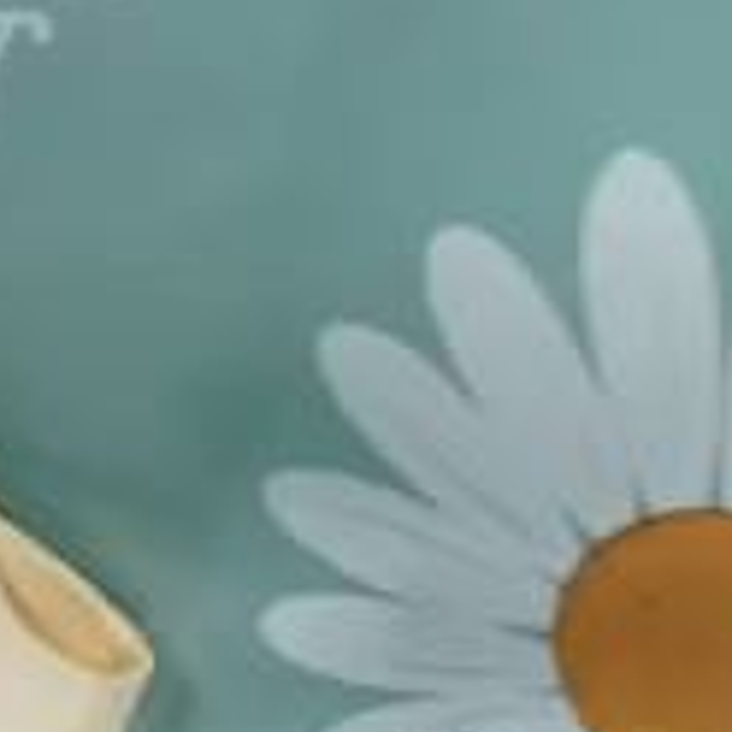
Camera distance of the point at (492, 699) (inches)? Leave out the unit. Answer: 7.5
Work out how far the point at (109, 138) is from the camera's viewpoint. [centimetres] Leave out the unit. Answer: 18.9
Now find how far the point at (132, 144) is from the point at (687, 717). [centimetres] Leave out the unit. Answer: 10.6
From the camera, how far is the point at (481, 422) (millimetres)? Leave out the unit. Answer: 180
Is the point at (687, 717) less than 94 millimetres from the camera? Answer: No.
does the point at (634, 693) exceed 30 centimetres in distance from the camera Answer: No.
